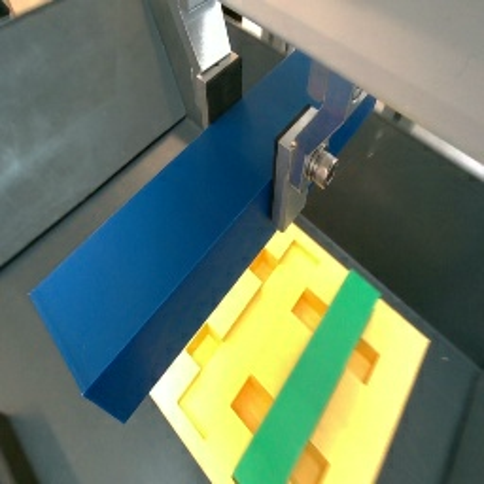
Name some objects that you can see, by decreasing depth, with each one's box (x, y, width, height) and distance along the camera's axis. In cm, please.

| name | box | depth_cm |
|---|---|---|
| yellow plastic tray | [151, 227, 278, 257] | 30.3 |
| green rectangular bar | [234, 272, 146, 212] | 24.7 |

